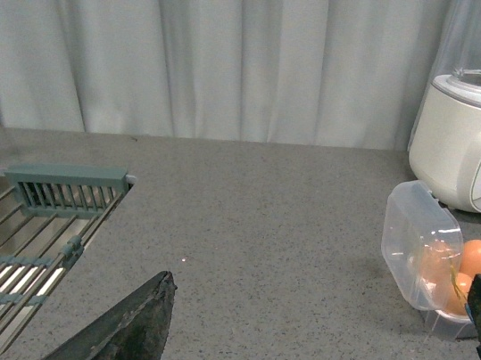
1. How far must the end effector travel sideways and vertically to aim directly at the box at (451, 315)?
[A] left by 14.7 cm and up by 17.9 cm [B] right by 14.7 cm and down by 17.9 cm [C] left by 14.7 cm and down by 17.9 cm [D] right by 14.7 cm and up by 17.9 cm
[B] right by 14.7 cm and down by 17.9 cm
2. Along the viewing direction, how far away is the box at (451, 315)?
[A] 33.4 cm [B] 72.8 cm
[A] 33.4 cm
